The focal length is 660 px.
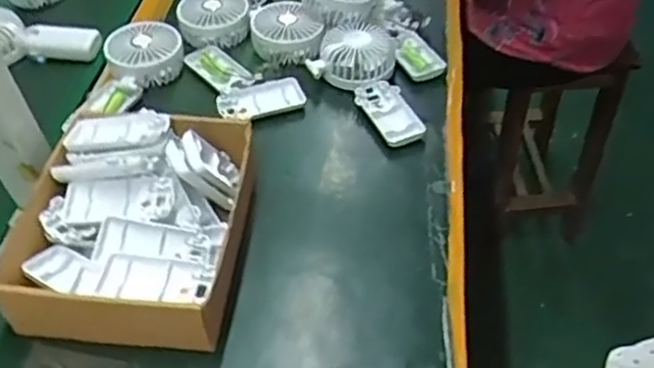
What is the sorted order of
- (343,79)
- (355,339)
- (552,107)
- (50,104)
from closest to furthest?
(355,339), (343,79), (50,104), (552,107)

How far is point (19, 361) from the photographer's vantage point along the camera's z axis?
1.758ft

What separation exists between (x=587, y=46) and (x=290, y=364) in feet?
2.484

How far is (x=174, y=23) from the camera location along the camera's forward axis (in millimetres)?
798

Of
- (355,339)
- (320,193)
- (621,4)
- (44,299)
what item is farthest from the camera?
(621,4)

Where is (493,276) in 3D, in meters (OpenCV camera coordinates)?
(0.359, 0.199, 1.419)

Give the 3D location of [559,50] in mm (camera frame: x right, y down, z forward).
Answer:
(361, -207, 1018)

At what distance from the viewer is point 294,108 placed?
0.741m

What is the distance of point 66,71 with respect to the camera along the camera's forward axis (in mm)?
829

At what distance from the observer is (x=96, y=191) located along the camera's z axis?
58.8cm

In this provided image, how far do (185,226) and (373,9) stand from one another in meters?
0.400

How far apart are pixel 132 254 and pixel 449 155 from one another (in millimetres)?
338

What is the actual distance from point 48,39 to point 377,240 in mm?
496

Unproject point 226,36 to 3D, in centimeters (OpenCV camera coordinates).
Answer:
(-12.5, -18.4, 81.8)

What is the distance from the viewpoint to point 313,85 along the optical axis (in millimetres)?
752

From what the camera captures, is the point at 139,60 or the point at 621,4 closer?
the point at 139,60

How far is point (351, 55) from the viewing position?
76.0 centimetres

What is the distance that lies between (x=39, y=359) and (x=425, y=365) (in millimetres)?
316

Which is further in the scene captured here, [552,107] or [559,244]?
[552,107]

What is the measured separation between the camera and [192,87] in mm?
777

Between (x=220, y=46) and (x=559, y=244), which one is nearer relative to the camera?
(x=220, y=46)

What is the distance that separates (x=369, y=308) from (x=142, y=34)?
16.83 inches

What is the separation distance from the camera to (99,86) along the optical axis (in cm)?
76.9
